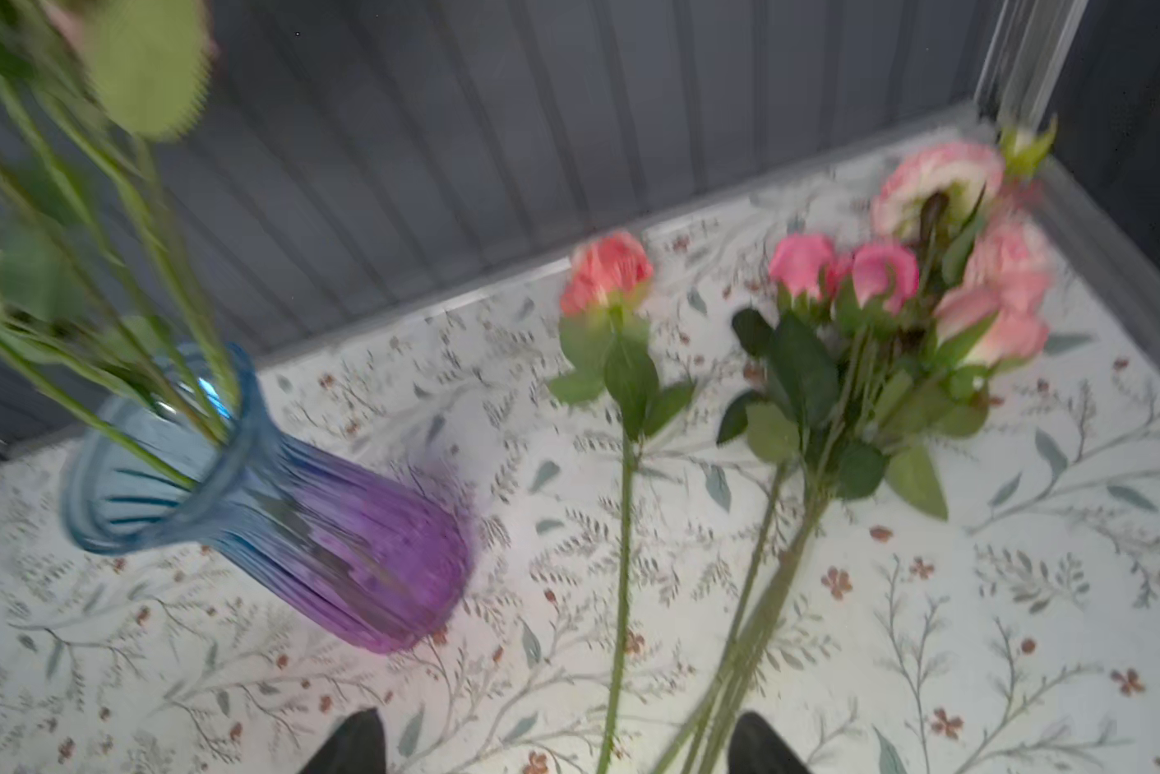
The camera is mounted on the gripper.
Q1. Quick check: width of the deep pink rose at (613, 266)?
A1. 2.6in

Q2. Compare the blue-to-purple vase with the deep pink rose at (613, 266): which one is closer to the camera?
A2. the blue-to-purple vase

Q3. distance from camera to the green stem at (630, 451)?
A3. 16.2in

